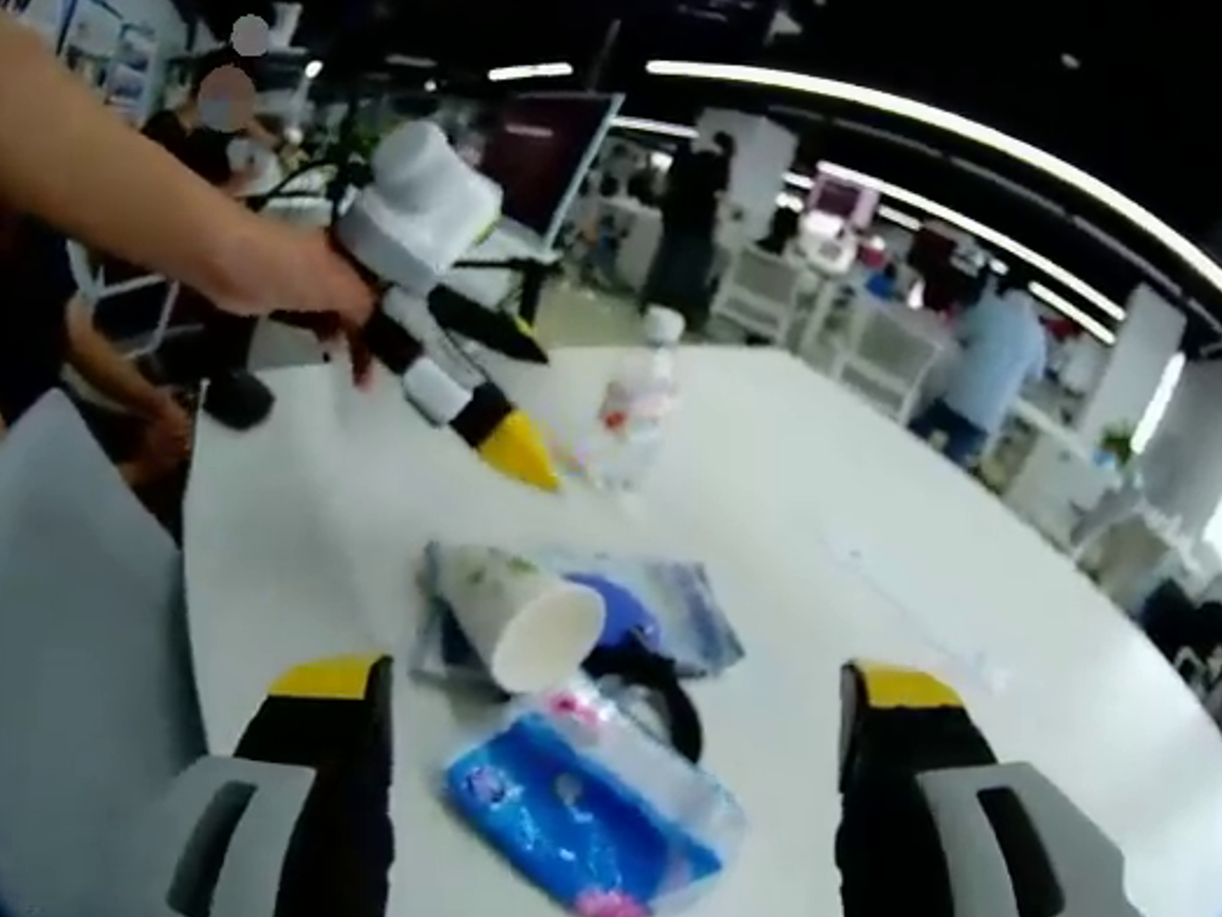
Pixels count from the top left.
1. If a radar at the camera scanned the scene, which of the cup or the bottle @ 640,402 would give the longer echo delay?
the bottle
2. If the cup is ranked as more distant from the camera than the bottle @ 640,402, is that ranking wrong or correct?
wrong
